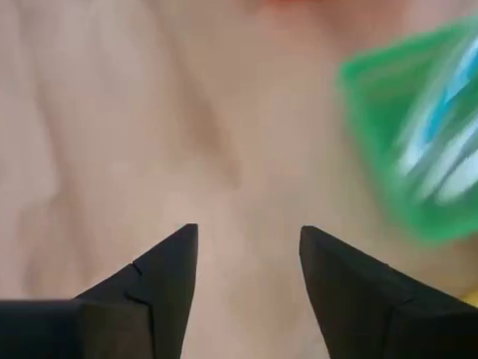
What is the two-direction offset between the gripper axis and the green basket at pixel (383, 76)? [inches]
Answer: Right: 3.5 in / up: 1.8 in.
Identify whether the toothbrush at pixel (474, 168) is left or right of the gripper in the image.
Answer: Right.
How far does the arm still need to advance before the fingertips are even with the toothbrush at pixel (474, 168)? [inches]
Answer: 3.3 in.
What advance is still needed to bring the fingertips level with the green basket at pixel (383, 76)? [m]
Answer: 0.119 m.
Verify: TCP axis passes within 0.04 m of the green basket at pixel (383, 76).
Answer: No.
